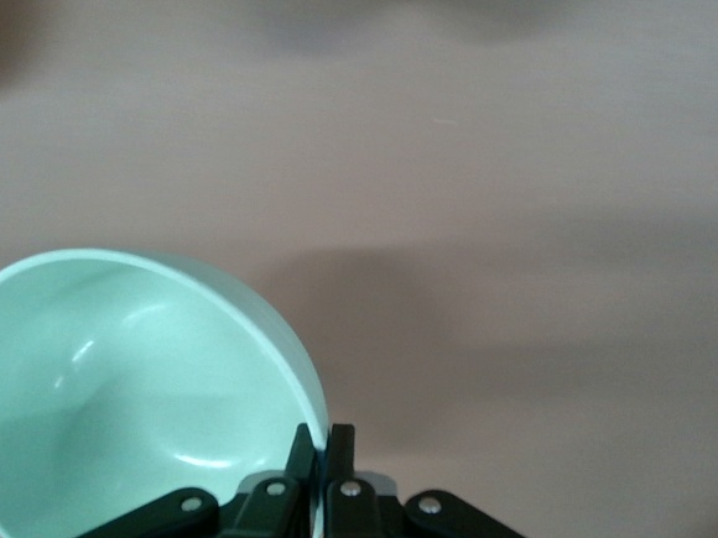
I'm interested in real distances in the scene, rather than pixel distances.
Q1. Measure the point at (x=651, y=72) to the point at (x=690, y=76), straight line.
A1. 1.9cm

Q2. Checking: how far is the point at (x=488, y=532) from my camera right now?
A2. 9.9cm

Q3. Give me the depth of the point at (x=47, y=197).
A3. 28.9cm

Q4. What's the camera depth reading for the point at (x=225, y=303)?
A4. 13.1cm

Q5. Which is nearer to us in this shot, the point at (x=690, y=76) or the point at (x=74, y=502)?
A5. the point at (x=74, y=502)

Q6. What's the z-distance of the point at (x=651, y=72) from the camera?
A6. 24.5cm

Q7. Next, the distance between the point at (x=74, y=502) and the point at (x=488, y=532).
A7. 15.6cm

